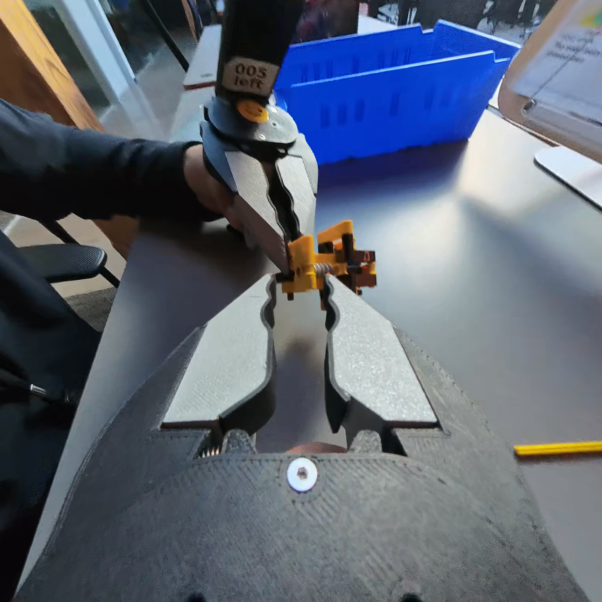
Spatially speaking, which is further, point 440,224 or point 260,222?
point 440,224

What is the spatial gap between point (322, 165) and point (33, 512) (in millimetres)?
522

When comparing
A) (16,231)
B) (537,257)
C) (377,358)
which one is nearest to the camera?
(377,358)

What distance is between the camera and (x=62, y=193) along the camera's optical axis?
307mm

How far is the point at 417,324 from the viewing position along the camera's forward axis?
213 mm

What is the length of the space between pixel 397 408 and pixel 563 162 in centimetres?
45.3

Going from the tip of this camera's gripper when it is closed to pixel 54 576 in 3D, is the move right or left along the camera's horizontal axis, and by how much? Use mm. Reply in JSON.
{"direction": "left", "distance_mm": 39}

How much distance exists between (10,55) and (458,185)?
1080 millimetres

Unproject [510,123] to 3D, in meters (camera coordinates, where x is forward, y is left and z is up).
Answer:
(0.409, -0.340, 0.288)

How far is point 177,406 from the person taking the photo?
66 millimetres

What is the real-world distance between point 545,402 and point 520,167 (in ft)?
1.05

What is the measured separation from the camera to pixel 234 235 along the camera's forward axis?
309 millimetres

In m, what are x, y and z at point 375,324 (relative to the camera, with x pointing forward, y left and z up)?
(0.097, -0.028, -0.009)

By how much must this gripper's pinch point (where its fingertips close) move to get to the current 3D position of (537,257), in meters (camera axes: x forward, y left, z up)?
(0.090, -0.227, 0.027)

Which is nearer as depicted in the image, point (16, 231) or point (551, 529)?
point (551, 529)

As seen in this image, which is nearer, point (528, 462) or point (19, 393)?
point (528, 462)

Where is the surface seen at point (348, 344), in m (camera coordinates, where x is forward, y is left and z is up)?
(0.087, -0.016, -0.015)

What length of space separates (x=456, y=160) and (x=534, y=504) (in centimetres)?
39.0

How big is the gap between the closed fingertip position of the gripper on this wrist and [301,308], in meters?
0.09

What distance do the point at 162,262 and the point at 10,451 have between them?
22.1 centimetres

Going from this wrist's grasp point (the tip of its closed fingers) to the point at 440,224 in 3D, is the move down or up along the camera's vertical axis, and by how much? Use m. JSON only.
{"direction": "up", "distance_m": 0.072}

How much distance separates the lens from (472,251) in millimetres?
255

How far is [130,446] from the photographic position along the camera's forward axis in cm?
5.8

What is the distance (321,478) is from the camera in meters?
0.05

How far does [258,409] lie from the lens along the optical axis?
0.231 ft

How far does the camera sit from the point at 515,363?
0.613 ft

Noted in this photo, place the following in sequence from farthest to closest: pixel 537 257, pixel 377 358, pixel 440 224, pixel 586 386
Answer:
pixel 440 224
pixel 537 257
pixel 586 386
pixel 377 358
